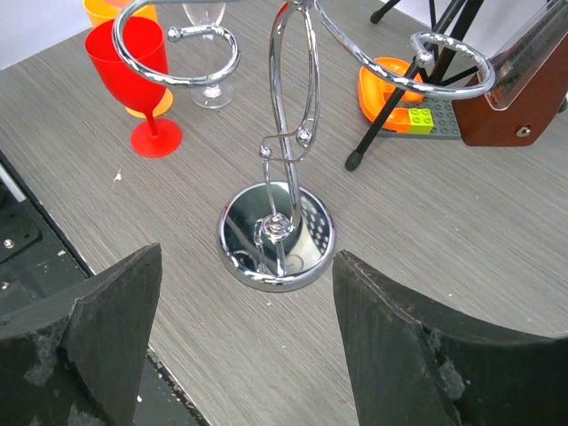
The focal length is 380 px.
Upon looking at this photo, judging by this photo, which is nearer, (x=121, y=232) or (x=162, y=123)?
(x=121, y=232)

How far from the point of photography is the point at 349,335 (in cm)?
12.6

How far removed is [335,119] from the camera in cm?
59.4

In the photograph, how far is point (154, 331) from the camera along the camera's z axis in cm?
41.3

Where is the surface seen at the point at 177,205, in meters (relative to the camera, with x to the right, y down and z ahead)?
(-0.141, -0.010, 0.497)

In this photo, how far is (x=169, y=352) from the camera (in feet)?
1.328

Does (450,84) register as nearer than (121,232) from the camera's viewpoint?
No

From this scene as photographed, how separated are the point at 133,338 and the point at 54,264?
0.400 metres

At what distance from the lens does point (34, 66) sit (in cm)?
60.9

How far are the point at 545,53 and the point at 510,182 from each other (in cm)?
16.6

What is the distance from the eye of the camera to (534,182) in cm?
56.1

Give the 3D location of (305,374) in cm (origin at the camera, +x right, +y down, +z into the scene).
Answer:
(2.2, 17.0, 40.7)

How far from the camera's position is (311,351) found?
419 mm

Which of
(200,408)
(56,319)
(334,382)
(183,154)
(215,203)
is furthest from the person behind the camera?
(183,154)

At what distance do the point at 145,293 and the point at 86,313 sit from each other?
44 mm

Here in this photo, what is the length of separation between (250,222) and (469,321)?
39.8cm

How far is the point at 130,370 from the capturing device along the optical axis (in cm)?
11.0
